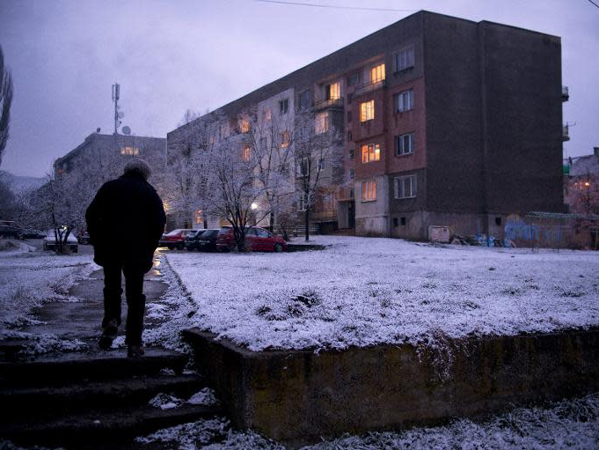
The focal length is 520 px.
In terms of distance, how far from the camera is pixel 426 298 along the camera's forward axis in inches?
262

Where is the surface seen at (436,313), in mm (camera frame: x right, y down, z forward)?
(1455, 933, 5507)

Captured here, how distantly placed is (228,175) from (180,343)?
73.8ft

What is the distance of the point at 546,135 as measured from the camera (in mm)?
36916

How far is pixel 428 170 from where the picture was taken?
32808mm

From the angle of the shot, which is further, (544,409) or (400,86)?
(400,86)

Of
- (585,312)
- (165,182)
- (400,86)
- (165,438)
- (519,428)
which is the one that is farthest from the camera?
(165,182)

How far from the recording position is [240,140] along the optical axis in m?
32.9

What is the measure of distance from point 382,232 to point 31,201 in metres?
22.0

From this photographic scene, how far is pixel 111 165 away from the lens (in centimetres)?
4021

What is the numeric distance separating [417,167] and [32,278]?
87.1ft

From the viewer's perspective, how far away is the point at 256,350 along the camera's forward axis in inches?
153

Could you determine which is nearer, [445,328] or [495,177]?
[445,328]

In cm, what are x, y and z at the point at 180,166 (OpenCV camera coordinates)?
(-883, -431, 3807)

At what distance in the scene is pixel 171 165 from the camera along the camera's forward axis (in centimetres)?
4082

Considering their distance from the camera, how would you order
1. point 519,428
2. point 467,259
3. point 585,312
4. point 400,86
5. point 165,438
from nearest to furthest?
1. point 165,438
2. point 519,428
3. point 585,312
4. point 467,259
5. point 400,86

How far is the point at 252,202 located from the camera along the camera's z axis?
2796 cm

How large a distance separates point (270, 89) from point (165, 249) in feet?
74.5

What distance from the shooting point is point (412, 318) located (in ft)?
16.6

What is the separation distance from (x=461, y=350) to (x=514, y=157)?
34223 mm

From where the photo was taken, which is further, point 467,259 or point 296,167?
point 296,167

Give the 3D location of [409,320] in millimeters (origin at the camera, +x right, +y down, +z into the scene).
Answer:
(1045, 912, 4930)

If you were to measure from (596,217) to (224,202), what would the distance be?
2184cm
